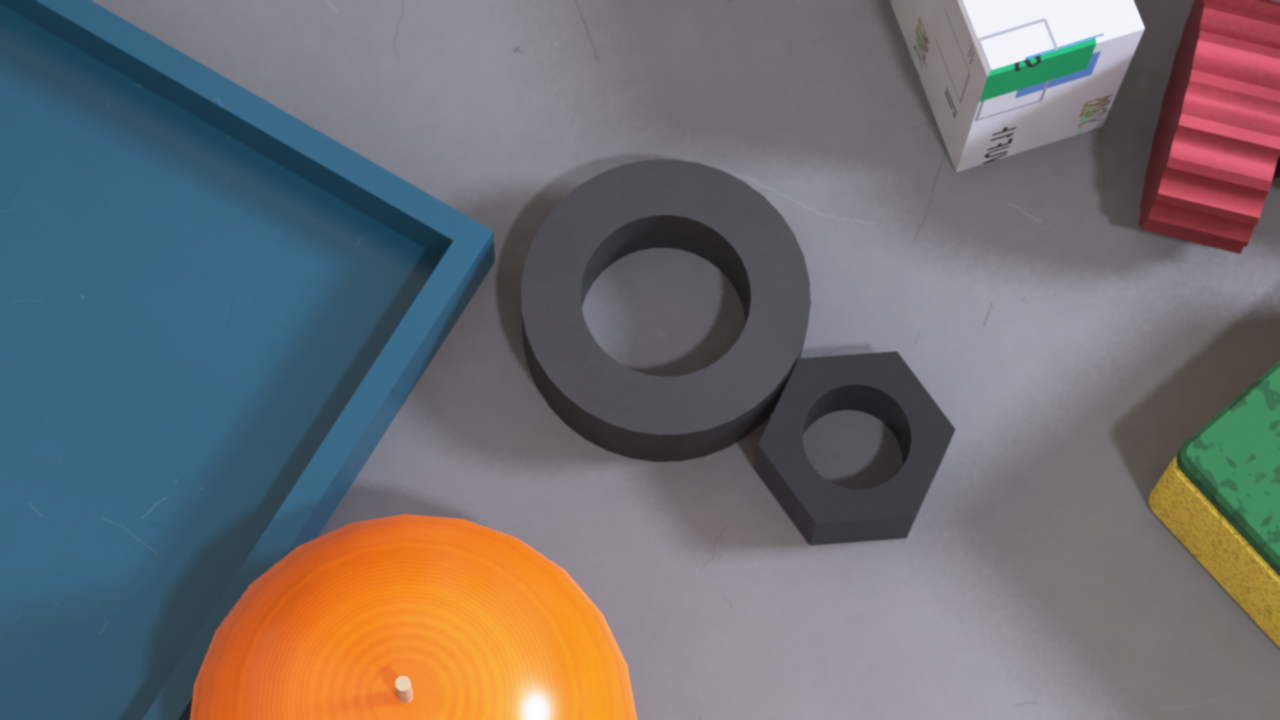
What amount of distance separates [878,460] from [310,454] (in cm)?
10.8

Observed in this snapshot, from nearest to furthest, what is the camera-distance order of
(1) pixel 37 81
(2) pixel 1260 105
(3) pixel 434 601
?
(3) pixel 434 601 → (2) pixel 1260 105 → (1) pixel 37 81

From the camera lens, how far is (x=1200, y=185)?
0.63 metres

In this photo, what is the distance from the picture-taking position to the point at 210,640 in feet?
2.02

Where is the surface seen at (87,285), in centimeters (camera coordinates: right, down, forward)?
(-10.6, -1.4, 65.1)

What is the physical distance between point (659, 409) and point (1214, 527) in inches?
4.10

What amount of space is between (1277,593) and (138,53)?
23.7 cm

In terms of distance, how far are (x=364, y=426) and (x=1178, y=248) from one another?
0.16 meters

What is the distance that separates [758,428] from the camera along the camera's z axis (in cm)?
64.9

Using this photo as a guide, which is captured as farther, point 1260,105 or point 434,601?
point 1260,105

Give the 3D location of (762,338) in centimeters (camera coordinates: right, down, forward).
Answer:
(2.3, -0.4, 63.4)

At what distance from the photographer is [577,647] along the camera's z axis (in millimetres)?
574

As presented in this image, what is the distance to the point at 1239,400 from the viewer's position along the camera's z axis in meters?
0.61

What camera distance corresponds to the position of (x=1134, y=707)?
0.64 meters

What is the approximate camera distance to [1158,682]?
0.64m

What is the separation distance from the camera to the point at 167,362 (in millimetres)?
647

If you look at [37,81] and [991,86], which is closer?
[991,86]

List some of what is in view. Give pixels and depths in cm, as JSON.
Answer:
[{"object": "nut", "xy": [877, 397], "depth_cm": 63.9}]
